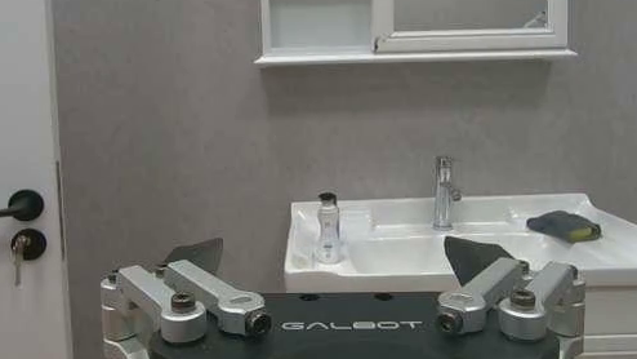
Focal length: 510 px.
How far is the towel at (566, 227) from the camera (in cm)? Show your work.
Actual size ≈ 15.4 cm
Endpoints: (530, 217), (599, 236)
Apparent size = √((599 − 530)² + (236 − 217)²) = 72 px
Distance = focal length × actual size / apparent size = 510 × 15.4 / 72 = 109.1 cm
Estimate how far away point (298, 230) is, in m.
1.146
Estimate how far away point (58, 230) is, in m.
0.767
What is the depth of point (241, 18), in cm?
125.4
